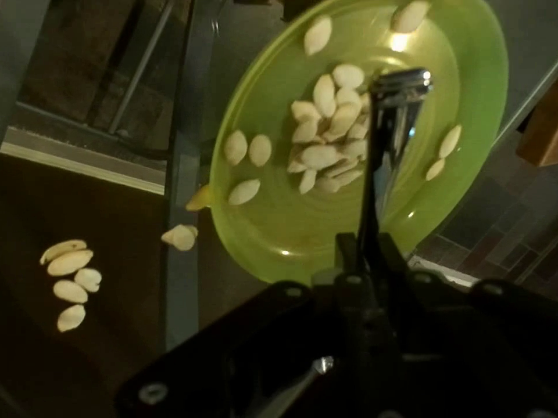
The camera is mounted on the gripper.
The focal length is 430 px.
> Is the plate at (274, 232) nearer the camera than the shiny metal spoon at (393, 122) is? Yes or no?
No
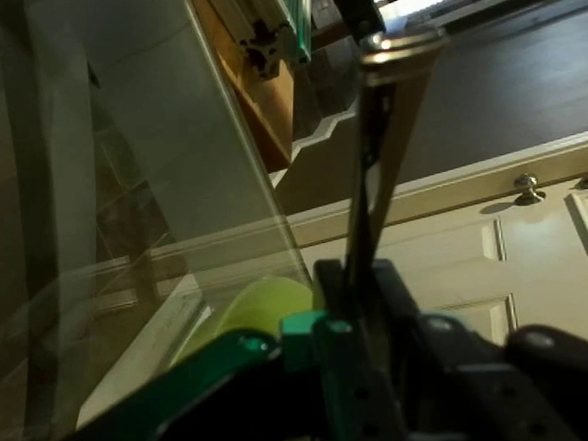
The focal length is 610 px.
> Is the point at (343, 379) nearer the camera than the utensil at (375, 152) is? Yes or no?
Yes
